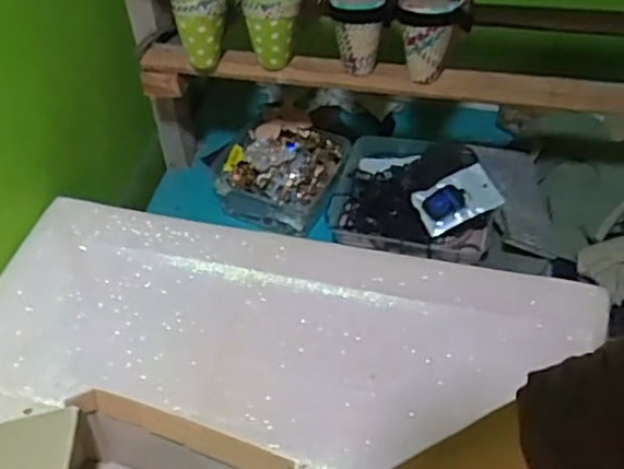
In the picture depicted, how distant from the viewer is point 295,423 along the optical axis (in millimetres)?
612

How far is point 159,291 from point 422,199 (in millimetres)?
352

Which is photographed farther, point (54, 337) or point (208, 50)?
point (208, 50)

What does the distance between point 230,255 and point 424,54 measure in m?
0.292

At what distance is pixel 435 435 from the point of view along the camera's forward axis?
600 mm

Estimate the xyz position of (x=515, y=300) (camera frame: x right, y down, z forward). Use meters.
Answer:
(0.197, 0.063, 0.668)

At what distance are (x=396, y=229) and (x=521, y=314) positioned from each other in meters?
0.218

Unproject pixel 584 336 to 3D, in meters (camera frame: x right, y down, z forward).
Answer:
(0.256, 0.095, 0.653)

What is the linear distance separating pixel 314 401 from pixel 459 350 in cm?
14.6

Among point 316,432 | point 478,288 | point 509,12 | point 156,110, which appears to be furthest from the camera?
point 156,110

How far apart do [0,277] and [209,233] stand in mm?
228

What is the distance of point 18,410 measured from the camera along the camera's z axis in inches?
24.04

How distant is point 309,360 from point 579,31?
0.521 meters

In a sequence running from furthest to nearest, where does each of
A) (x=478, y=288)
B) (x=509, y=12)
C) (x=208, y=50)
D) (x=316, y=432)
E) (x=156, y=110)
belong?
(x=156, y=110) → (x=509, y=12) → (x=208, y=50) → (x=478, y=288) → (x=316, y=432)

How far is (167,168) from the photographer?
3.285ft

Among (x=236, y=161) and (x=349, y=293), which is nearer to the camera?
(x=349, y=293)

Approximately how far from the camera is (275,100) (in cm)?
107.9

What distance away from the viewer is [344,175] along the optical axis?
918mm

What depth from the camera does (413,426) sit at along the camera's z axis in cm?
60.3

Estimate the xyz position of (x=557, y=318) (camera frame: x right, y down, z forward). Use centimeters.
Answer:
(23.3, 8.0, 65.7)

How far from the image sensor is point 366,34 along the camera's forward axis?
0.692 m

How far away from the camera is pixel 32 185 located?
0.753m

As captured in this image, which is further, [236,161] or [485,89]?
[236,161]
